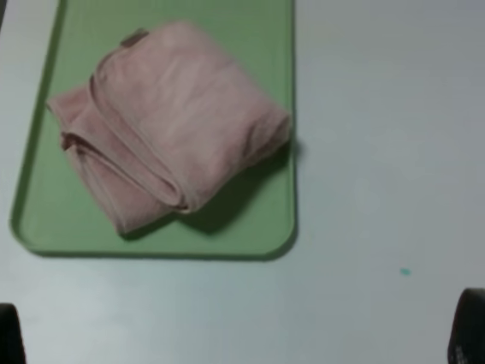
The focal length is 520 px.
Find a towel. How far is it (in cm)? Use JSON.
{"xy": [169, 119], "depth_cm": 45.5}
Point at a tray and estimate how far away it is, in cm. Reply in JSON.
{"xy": [254, 50], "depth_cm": 54.8}
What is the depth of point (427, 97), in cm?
51.9
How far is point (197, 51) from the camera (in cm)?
47.0
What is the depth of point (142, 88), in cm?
46.9
